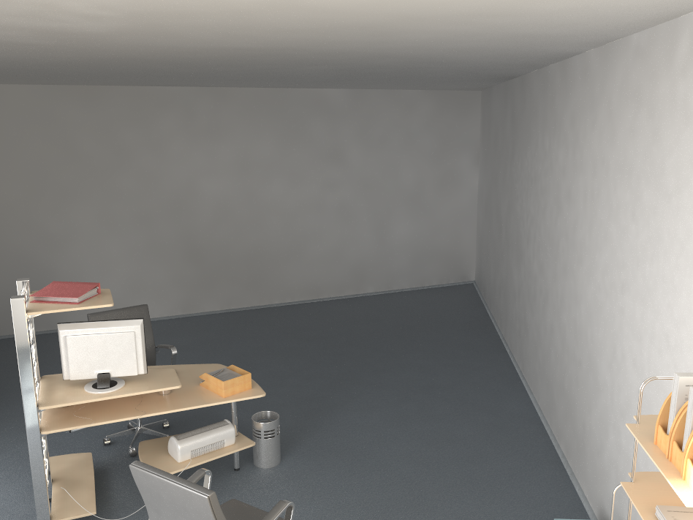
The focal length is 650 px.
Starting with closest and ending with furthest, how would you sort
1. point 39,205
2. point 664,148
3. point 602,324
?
point 664,148
point 602,324
point 39,205

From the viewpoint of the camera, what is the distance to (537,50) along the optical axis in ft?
14.4

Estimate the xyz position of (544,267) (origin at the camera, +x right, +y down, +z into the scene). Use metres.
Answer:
(1.73, 0.06, 5.66)

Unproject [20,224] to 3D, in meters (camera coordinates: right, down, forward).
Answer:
(-3.90, -0.42, 7.75)

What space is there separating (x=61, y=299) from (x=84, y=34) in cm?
155

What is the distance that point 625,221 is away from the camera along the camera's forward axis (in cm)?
369

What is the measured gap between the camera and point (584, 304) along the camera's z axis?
4468mm

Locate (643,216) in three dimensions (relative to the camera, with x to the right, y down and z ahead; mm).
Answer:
(1570, -228, 3423)

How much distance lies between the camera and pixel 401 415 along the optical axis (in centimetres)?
572

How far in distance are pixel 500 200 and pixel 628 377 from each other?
4620 millimetres

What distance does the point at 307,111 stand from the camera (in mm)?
8858

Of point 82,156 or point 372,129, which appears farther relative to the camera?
point 372,129

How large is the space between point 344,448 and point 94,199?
4.79 meters

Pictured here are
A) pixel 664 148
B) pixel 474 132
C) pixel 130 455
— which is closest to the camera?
pixel 664 148

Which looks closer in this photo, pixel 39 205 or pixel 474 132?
pixel 39 205

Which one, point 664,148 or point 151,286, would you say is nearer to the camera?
point 664,148

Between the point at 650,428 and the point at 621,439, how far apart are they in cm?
139

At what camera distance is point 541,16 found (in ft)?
9.74

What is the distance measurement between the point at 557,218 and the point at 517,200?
1694 millimetres

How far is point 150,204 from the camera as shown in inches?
326

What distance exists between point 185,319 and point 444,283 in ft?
13.3

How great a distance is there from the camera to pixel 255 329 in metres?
8.15

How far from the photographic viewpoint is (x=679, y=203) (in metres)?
3.00
